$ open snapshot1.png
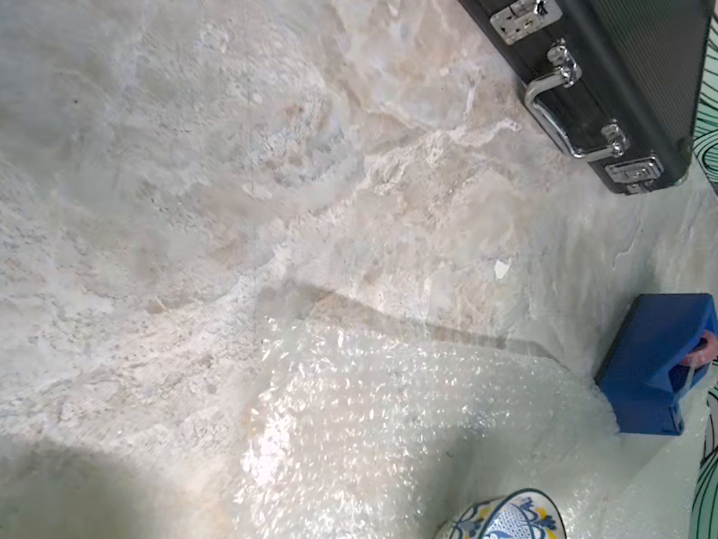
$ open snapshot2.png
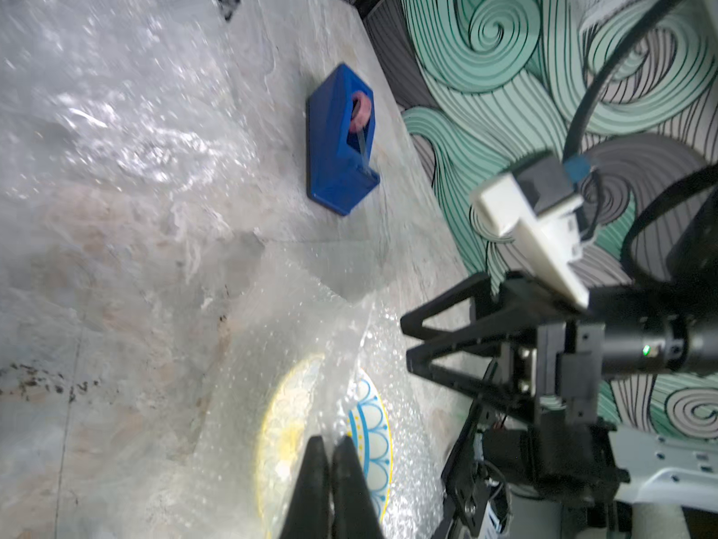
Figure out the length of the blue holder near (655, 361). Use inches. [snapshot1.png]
around 6 in

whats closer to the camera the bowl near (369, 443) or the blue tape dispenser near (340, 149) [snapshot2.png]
the bowl

